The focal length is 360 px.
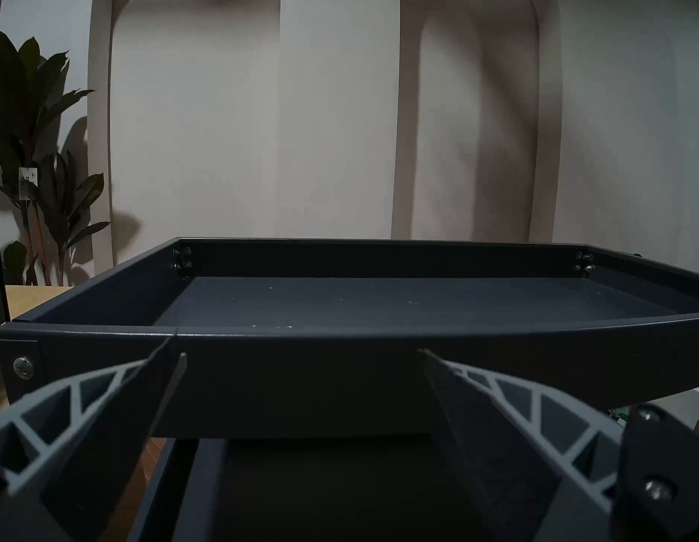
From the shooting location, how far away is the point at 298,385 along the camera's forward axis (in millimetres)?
179

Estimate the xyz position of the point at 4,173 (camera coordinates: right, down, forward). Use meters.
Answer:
(-1.268, -0.362, 1.054)

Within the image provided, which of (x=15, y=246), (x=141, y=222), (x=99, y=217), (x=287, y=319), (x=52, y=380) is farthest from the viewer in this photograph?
(x=141, y=222)

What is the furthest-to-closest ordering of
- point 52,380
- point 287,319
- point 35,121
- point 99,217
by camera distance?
point 99,217, point 35,121, point 287,319, point 52,380

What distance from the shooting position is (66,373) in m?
0.157

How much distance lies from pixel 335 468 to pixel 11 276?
1.414 m

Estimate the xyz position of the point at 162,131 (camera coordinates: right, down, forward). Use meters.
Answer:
(-0.842, -0.640, 1.506)

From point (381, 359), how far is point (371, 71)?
4.969 feet

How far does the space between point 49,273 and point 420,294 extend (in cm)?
162.9

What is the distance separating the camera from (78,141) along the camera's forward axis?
1.274 metres

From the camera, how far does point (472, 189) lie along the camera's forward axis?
1.803 m

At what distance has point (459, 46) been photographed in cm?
165.5

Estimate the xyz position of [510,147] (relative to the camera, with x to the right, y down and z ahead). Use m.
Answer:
(0.810, -0.610, 1.792)

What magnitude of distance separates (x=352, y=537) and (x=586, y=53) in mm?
2105

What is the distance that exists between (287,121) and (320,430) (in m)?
1.426

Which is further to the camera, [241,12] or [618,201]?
[618,201]

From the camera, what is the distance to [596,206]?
5.624 feet

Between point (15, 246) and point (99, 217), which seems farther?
point (99, 217)

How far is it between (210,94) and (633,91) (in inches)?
81.88

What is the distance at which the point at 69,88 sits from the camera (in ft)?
4.001

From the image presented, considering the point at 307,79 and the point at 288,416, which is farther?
the point at 307,79

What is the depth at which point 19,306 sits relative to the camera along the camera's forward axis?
505 mm

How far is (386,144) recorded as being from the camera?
4.916ft
